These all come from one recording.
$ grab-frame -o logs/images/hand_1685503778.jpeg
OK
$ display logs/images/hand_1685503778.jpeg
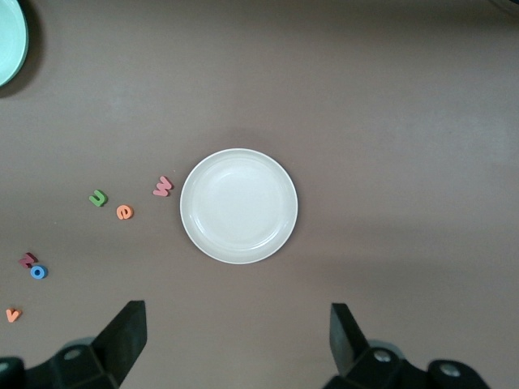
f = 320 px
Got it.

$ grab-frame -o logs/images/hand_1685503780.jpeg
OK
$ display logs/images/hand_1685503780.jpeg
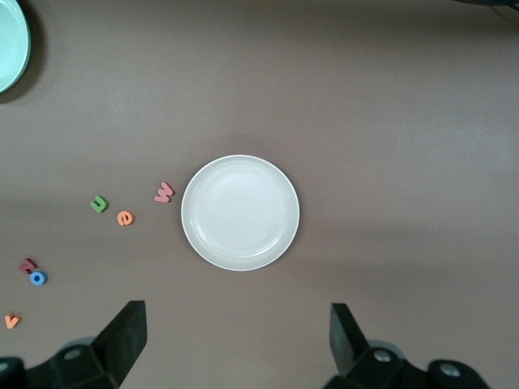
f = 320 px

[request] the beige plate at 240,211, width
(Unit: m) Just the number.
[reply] 0.202
